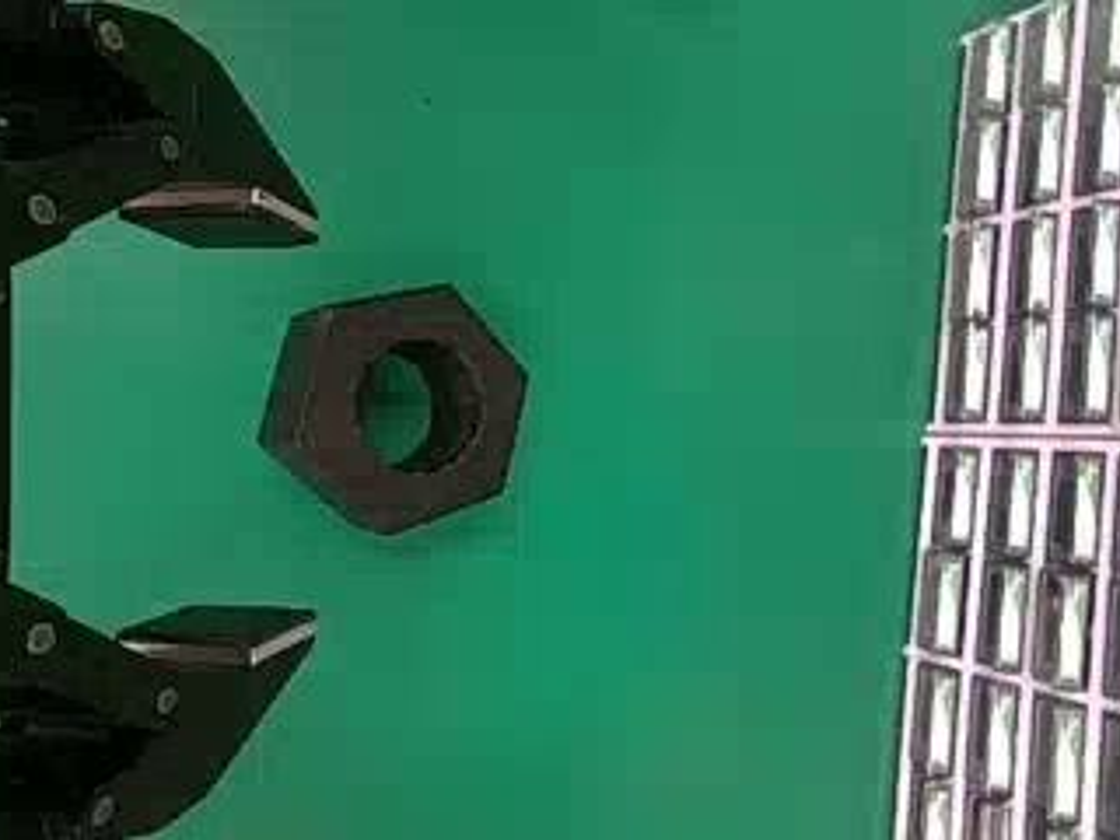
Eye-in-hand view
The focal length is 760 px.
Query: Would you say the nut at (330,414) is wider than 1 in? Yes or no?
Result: Yes.
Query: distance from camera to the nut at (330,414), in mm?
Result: 261
